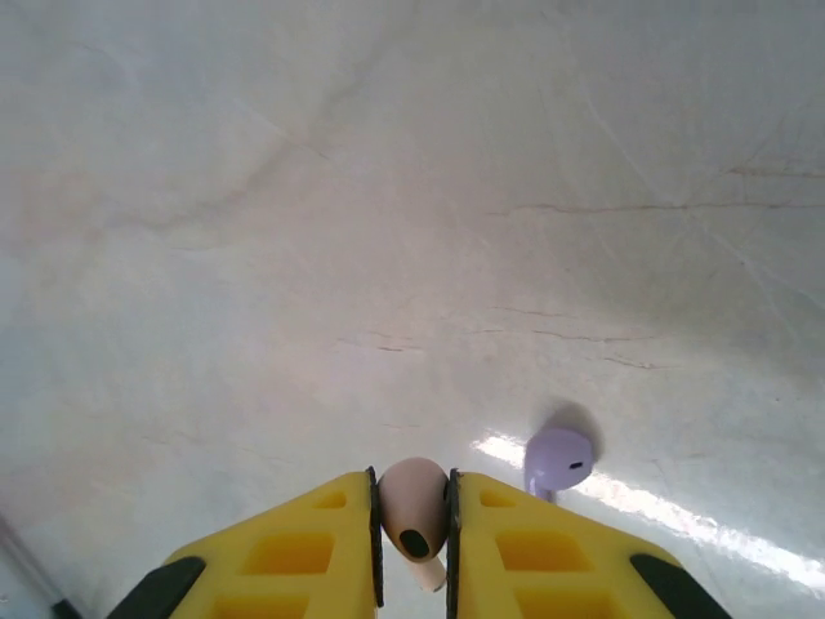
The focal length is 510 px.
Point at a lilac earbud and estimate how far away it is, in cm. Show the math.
Location: (560, 457)
Opposite edges: (524, 464), (592, 464)
Size in the image = 592 - 524 = 68 px
Actual size: about 1.8 cm
Distance = focal length * actual size / size in the image = 510 * 1.8 / 68 = 13.5 cm
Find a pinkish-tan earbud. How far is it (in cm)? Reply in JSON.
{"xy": [411, 498], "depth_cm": 8.0}
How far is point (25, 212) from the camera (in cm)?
31.9
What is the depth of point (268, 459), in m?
0.217
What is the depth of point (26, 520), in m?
0.474
